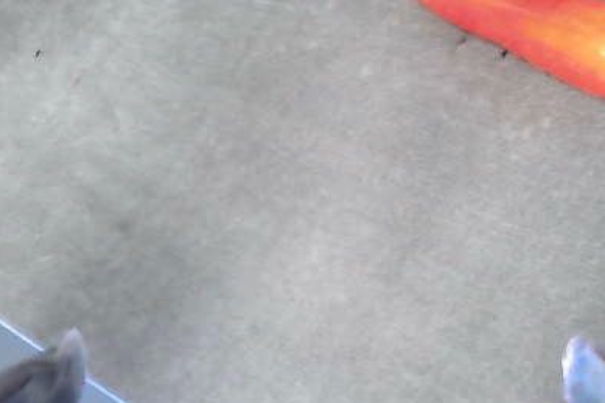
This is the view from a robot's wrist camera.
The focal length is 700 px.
How far forward until the jaws are level with the carrot located at (593, 44)?
Answer:
216 millimetres
Lateral offset, tool tip to the carrot located at (593, 44)?
Answer:
121 millimetres to the right
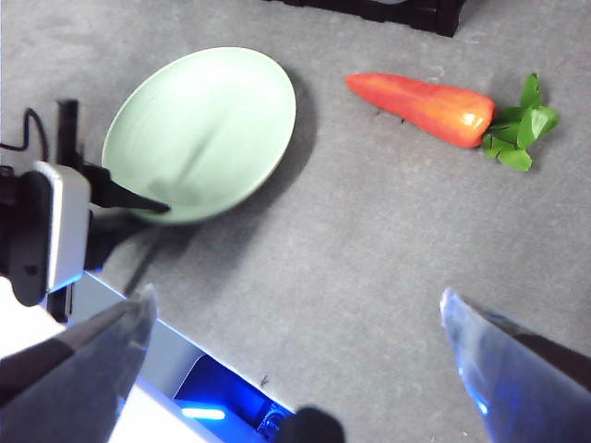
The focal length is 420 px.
How far forward until the jaws are level with the green plate located at (198, 137)?
Answer:
312 millimetres
Lateral offset, tool tip to the carrot located at (456, 114)?
Answer:
118 millimetres to the right
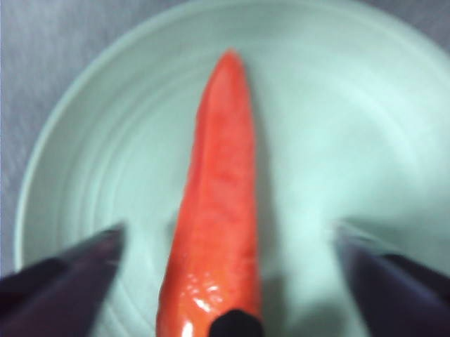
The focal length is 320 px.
How far forward until the jaws are level with the green plate located at (350, 87)?
Answer:
45 millimetres
Lateral offset, tool tip to the carrot located at (211, 279)?
Answer:
6 millimetres to the left
